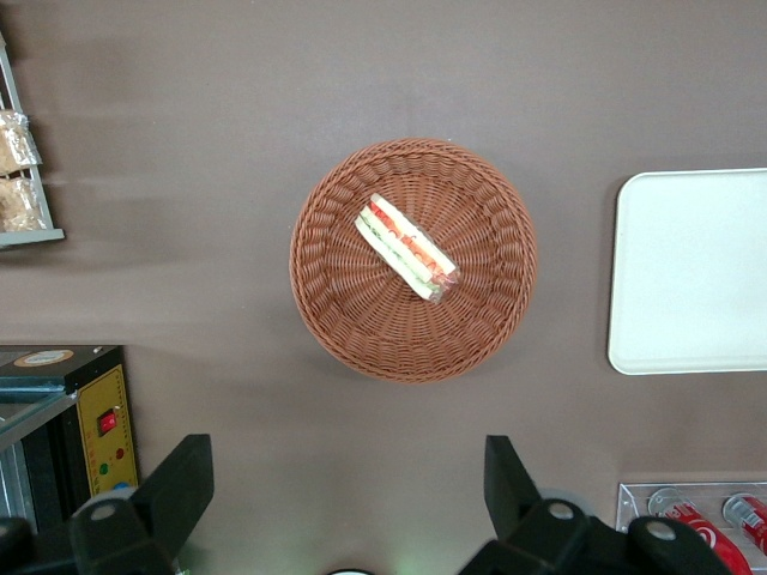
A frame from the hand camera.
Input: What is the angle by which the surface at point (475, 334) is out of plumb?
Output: 41 deg
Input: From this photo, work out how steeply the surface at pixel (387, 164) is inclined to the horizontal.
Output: 63 deg
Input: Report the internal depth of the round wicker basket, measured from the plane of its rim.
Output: 4.9 centimetres
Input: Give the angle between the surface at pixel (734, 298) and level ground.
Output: 0 deg
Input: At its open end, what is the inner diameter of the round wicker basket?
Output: 27.4 centimetres
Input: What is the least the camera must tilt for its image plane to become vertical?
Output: 79 deg
